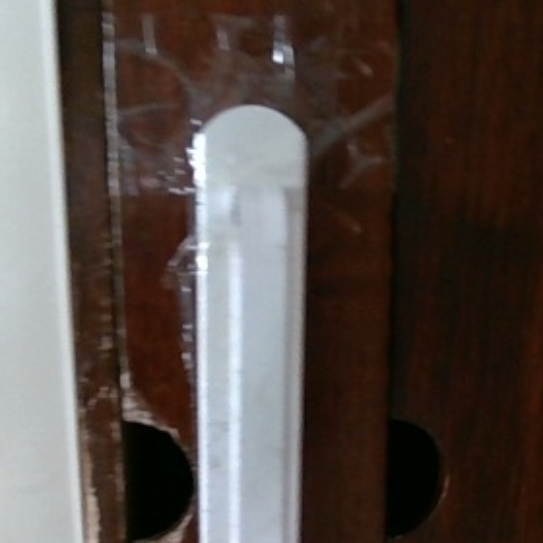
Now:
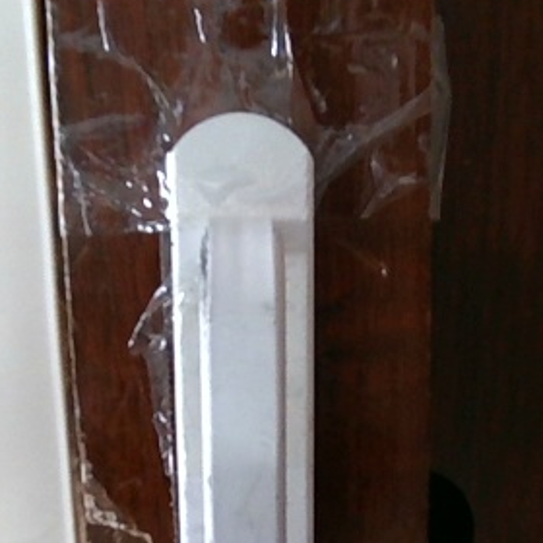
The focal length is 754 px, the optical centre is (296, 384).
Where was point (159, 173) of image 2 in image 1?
[188, 149]
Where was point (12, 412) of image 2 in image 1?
[22, 364]
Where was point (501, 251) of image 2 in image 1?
[477, 223]
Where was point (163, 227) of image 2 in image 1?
[191, 190]
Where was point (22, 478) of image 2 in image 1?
[30, 427]
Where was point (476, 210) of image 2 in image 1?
[456, 185]
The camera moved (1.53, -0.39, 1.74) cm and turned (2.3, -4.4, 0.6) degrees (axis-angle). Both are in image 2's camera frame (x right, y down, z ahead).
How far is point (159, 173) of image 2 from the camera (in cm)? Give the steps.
Match in image 1: (188, 149)
Lens distortion: small
Corrected for the turn = (188, 149) rotated by (-2.3, 4.4, -0.6) degrees = (245, 184)
Disparity in x = 245 - 159 = 86 px
Pixels from centre = 245 - 296 = -51 px
Depth = (focal length * move right - pixels from centre * move ahead) / disparity = (754 * 1.53 - (-51) * 1.74) / 86 = (1153.62 - (-88.74)) / 86 = 1242.36 / 86 = 14.4 cm
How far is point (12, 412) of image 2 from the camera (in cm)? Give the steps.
Match in image 1: (22, 364)
Lens distortion: small
Corrected for the turn = (22, 364) rotated by (-2.3, 4.4, -0.6) degrees = (86, 397)
Disparity in x = 86 - 12 = 74 px
Pixels from centre = 86 - 296 = -210 px
Depth = (focal length * move right - pixels from centre * move ahead) / disparity = (754 * 1.53 - (-210) * 1.74) / 74 = (1153.62 - (-365.4)) / 74 = 1519.02 / 74 = 20.5 cm
